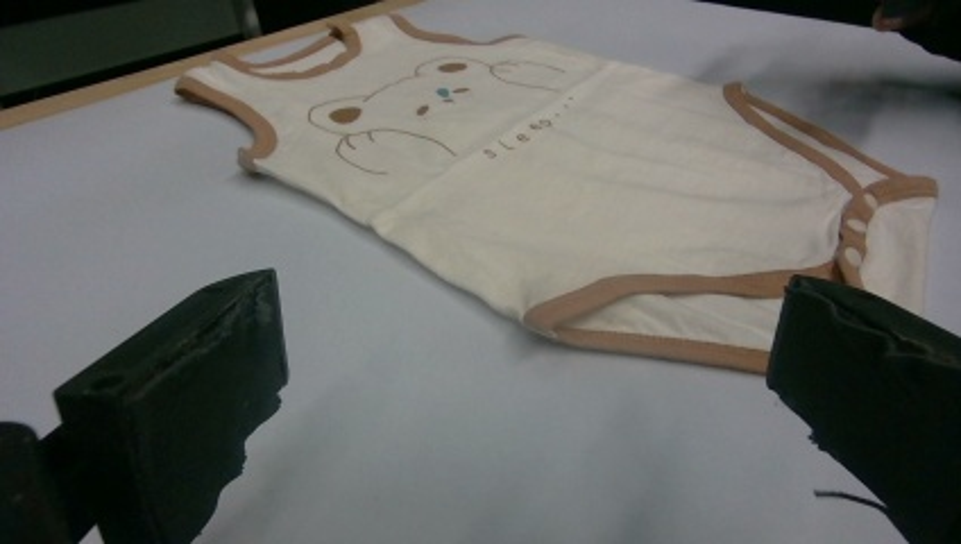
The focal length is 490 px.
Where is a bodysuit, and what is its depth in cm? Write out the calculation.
Position in the image: (588, 193)
Opposite edges: (244, 124), (925, 274)
Size in the image = √((925 - 244)² + (274 - 124)²) = 697 px
Real size ≈ 37.0 cm
Distance from the camera = focal length × real size / size in the image = 490 × 37.0 / 697 = 26.0 cm
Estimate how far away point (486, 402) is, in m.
0.165
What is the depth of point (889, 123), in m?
0.323
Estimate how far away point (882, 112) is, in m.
0.334
